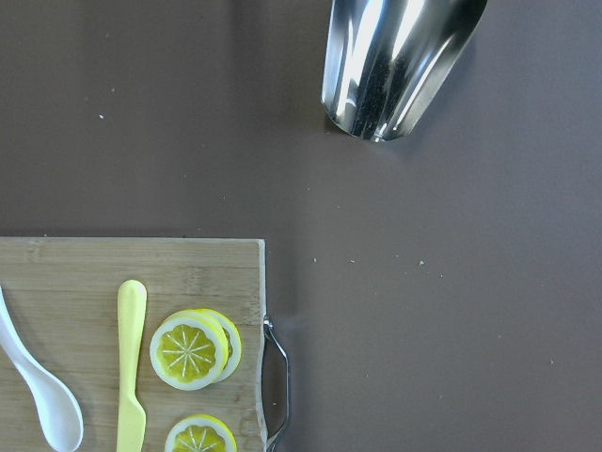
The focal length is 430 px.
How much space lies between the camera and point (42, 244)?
347mm

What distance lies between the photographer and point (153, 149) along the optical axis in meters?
0.347

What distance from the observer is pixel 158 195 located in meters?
0.349

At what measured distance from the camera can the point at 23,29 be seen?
13.82 inches

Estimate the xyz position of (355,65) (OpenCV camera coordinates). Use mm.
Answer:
(36, -110, 300)

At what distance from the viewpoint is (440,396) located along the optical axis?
0.337m

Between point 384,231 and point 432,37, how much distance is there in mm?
138

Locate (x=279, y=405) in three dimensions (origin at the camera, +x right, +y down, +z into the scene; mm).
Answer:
(-18, 146, 351)

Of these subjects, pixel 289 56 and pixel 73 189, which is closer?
pixel 289 56

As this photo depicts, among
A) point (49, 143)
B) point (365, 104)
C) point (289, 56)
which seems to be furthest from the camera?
point (49, 143)

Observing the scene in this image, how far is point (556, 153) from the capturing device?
0.312 m

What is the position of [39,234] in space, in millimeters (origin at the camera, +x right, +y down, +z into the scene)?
(-220, 8, 364)

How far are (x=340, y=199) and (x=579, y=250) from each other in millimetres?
178

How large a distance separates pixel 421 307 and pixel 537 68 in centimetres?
19.2

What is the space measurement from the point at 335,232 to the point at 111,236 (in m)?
0.183

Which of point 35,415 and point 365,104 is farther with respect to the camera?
point 35,415

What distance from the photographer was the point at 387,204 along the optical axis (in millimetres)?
329

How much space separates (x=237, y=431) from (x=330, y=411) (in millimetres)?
75

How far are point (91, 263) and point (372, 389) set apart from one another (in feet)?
0.797

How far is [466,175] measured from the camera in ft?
1.053

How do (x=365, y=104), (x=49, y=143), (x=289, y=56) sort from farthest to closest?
(x=49, y=143) > (x=289, y=56) > (x=365, y=104)

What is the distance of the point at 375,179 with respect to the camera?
329 mm

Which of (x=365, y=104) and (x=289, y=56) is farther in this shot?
(x=289, y=56)
